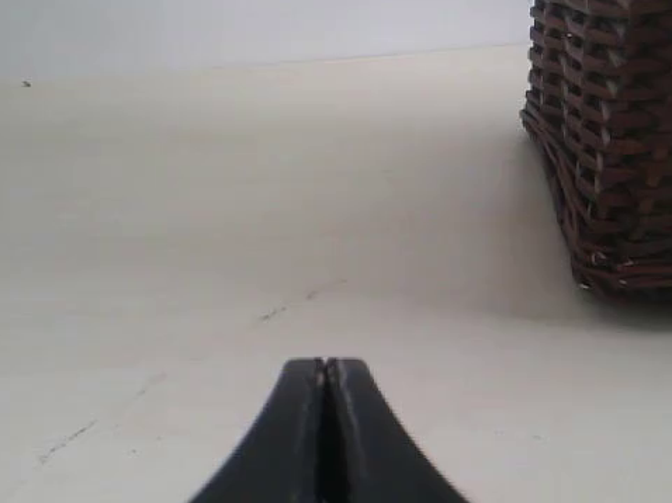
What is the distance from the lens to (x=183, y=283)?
1.344 feet

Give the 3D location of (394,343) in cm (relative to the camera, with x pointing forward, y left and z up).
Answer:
(36.0, -3.0, -4.8)

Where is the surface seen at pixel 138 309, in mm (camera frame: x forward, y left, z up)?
(393, 112, -33)

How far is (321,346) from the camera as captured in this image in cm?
36.2

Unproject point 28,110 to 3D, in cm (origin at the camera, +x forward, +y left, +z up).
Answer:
(61.2, 27.4, 12.6)

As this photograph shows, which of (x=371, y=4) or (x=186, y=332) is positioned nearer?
(x=186, y=332)

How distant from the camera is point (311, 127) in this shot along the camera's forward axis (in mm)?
553

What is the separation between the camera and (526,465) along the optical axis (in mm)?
300

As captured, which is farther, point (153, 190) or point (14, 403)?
point (153, 190)

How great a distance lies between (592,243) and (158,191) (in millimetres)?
295

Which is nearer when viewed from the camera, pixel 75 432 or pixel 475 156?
pixel 75 432

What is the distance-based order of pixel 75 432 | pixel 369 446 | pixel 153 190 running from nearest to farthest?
pixel 369 446 < pixel 75 432 < pixel 153 190

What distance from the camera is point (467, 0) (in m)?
0.628

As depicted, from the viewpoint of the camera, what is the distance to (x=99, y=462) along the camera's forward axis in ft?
1.033

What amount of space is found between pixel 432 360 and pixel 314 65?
38.3 cm

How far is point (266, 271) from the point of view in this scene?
16.26 inches

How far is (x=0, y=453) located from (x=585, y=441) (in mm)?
263

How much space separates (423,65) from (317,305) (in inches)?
12.97

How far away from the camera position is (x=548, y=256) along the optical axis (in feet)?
1.339

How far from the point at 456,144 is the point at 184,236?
213 mm

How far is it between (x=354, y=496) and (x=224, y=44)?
0.623 metres

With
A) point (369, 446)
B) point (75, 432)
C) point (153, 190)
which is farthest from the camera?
point (153, 190)

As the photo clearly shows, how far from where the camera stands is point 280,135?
544mm
